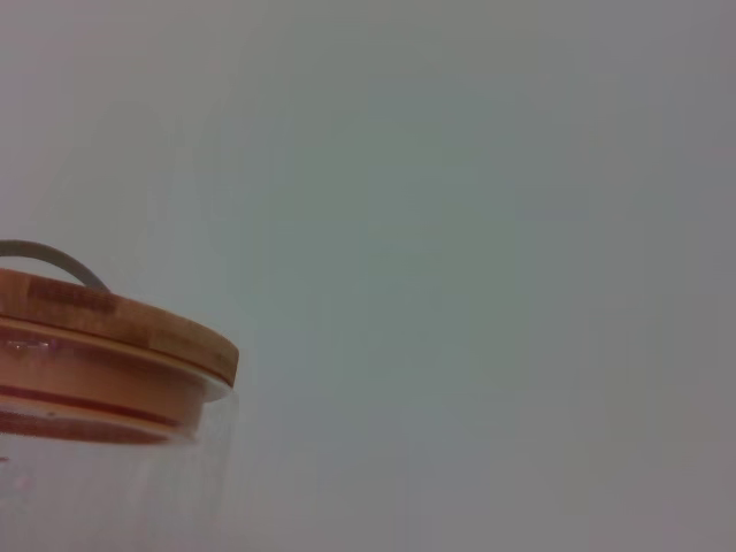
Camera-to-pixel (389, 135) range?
15.6 inches

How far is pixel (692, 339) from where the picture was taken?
13.6 inches

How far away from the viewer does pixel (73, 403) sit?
8.1 inches

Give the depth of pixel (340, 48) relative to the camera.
16.3 inches

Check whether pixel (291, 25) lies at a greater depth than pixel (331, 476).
yes

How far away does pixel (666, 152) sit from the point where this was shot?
14.7 inches

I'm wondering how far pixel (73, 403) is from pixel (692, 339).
11.1 inches

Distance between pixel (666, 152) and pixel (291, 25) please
8.9 inches

